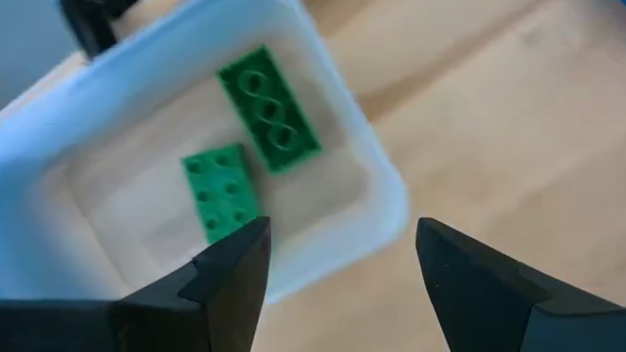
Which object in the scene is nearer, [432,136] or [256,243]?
[256,243]

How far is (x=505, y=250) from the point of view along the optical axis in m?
0.204

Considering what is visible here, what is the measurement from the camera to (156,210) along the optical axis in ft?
0.714

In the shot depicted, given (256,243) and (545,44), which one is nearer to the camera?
(256,243)

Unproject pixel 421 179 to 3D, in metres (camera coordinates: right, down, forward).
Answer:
(0.064, 0.002, 0.204)

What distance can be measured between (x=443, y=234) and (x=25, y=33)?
1457 millimetres

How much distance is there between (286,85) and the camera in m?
0.183

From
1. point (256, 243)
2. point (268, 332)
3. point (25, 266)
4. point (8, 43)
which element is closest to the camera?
point (256, 243)

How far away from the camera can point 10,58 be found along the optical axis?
1.110 metres

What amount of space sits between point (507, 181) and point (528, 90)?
0.054 m

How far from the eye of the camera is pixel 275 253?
215mm

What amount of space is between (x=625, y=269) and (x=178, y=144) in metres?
0.278

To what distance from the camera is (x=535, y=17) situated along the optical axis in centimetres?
19.2

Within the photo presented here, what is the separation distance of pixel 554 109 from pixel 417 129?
80 mm

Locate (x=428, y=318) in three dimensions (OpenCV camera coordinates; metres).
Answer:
(0.071, 0.088, 0.211)

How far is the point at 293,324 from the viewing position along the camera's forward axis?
0.714 ft

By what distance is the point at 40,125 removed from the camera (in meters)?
0.169
